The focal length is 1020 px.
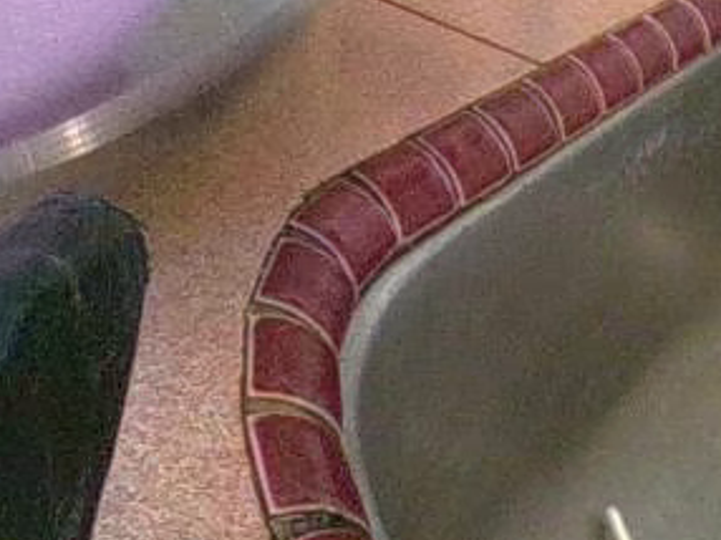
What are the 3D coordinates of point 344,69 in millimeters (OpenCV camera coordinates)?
(-4, -48, 238)

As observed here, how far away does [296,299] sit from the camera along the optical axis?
0.563 feet

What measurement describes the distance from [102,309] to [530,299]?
17.6 centimetres

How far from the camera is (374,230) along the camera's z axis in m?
0.195

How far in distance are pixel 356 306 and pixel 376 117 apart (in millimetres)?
54

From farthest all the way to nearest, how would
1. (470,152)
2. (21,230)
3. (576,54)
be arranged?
(576,54) → (470,152) → (21,230)

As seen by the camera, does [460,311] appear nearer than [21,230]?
No

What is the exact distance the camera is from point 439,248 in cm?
20.8

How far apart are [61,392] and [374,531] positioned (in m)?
0.073

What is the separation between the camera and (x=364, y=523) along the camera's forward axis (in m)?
0.140

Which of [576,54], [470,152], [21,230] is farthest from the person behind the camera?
[576,54]

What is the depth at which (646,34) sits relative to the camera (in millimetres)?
266

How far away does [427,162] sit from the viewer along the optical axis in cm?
21.0

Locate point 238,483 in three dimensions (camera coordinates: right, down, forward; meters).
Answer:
(-0.016, 0.028, 0.140)

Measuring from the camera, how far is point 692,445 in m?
0.347

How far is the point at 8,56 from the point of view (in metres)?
0.125

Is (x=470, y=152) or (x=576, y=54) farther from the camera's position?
(x=576, y=54)

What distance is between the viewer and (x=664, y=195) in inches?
11.50

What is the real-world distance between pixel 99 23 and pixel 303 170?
71mm

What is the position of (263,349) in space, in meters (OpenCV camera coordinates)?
(-0.015, 0.012, 0.159)

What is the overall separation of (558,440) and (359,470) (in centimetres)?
15.3

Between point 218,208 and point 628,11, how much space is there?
14.4cm
